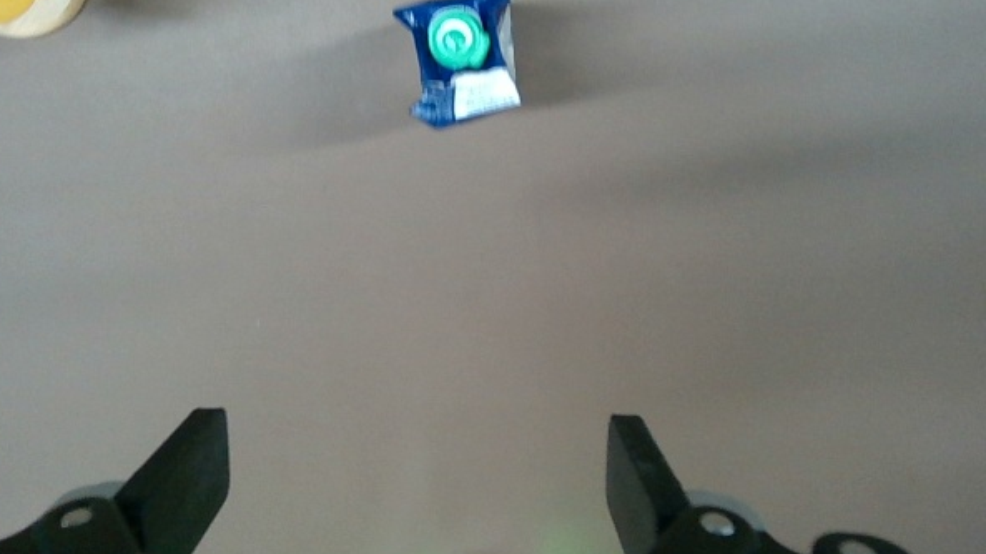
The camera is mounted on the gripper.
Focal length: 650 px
Operator: distance from camera to the green cap?
Robot: 36.5 centimetres
Operator: Tell me the horizontal and vertical moves to align the end effector with the green cap.
Robot: right: 1.0 centimetres, up: 13.7 centimetres
